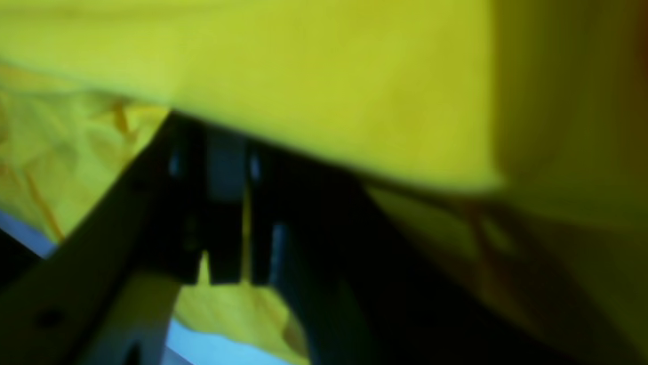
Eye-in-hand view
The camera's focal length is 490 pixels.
How far away does point (232, 178) sit from the point where this was shot, in m? Format: JSON
Answer:
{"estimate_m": 0.090}
How much is the distance from point (83, 265) to point (246, 146), in m? Format: JSON
Answer:
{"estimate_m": 0.038}
What distance separates point (111, 256) from the camera, in m? Format: JSON
Answer:
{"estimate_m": 0.064}
In three-dimensional space, how far apart are point (220, 140) and point (322, 167), in m? Format: JSON
Answer:
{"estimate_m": 0.020}
Point (246, 146) is how far from the camera, in m? Format: JSON
Answer:
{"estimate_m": 0.090}
I need the actual distance from point (208, 145) to point (232, 178), not the on-screen one. Measure in m. Format: JSON
Answer:
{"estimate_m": 0.008}
